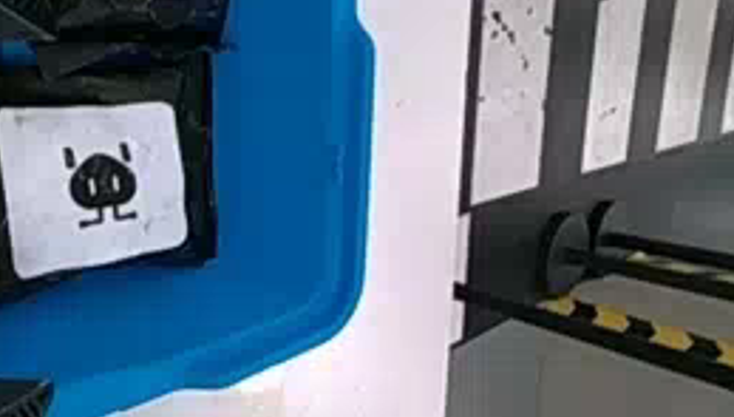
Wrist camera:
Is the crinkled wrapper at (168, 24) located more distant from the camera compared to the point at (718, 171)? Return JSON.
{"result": false}

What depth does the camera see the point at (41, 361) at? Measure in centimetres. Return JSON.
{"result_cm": 18.0}

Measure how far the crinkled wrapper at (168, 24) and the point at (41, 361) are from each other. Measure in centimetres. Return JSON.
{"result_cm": 12.1}

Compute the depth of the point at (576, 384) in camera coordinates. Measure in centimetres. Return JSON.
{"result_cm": 236.3}

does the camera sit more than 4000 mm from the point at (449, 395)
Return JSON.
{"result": false}

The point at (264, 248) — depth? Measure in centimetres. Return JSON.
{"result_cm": 25.2}

